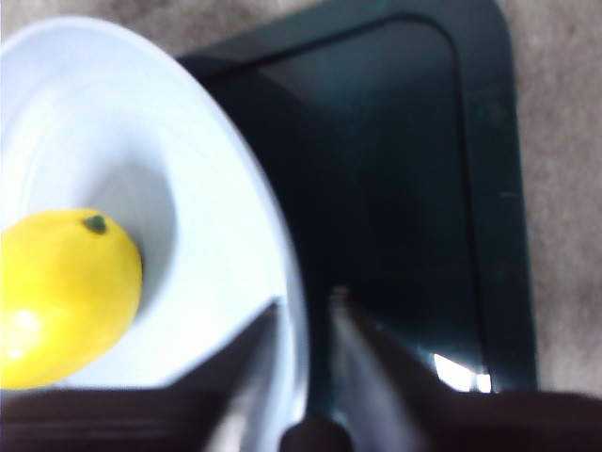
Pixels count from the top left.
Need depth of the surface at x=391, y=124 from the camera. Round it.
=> Looks like 5 inches.
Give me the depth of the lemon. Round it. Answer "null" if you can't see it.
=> The lemon sits about 5 inches away.
